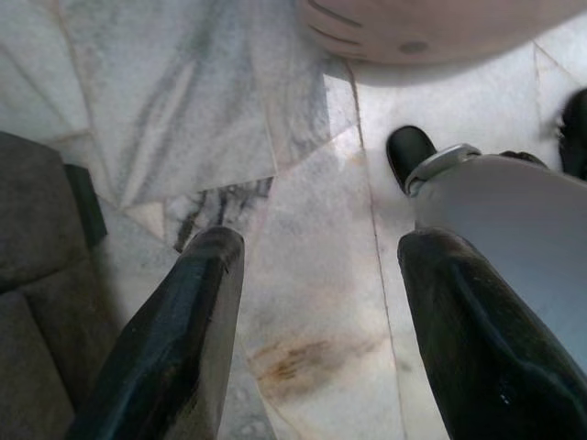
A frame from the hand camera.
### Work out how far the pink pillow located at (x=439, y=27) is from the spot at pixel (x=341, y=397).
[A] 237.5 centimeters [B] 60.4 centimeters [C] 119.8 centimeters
[B]

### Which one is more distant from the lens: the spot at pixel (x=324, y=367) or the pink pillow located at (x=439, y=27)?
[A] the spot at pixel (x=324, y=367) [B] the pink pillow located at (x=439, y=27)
[A]

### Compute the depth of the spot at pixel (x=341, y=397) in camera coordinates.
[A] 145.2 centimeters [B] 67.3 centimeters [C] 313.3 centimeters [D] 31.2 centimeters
[B]

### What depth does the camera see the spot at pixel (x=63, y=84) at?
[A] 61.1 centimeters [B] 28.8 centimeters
[A]

